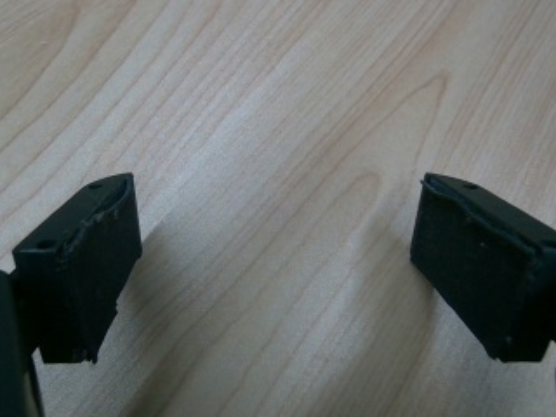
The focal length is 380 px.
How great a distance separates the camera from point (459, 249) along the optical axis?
8.2cm

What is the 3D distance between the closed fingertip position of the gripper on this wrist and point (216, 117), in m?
0.043

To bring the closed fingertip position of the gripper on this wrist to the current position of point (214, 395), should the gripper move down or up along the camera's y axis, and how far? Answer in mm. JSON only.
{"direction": "down", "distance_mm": 38}

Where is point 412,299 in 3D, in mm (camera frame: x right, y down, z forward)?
(35, 24, 102)

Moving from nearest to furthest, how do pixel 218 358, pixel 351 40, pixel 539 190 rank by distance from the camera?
pixel 218 358
pixel 539 190
pixel 351 40

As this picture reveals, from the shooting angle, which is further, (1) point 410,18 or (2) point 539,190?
(1) point 410,18

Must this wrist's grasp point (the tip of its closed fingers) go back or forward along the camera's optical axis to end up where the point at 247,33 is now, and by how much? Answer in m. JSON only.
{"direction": "forward", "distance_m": 0.024}

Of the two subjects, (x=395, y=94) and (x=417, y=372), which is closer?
(x=417, y=372)

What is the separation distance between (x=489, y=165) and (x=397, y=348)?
2.53 inches

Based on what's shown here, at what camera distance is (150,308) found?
0.096m

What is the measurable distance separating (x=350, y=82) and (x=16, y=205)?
0.113 meters

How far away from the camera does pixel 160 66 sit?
128 mm

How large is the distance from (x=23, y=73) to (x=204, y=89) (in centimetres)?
6.3

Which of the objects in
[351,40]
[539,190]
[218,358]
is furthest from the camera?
[351,40]

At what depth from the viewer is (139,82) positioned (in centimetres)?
12.4

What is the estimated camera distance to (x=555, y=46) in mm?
144

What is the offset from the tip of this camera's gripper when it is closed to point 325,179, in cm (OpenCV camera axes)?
(1.2, -1.5, 0.2)

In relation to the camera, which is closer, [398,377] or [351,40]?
[398,377]

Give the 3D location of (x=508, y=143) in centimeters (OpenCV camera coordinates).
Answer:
(7.3, -2.1, 12.5)

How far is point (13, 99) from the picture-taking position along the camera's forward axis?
118mm

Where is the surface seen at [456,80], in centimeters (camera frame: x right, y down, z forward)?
(6.1, -4.4, 13.4)

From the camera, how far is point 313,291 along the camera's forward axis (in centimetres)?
10.1

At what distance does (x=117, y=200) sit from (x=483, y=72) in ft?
0.426

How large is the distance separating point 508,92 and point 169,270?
126mm

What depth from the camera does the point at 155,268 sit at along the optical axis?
100mm

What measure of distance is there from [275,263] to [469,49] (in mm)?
107

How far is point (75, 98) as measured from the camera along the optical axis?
0.394ft
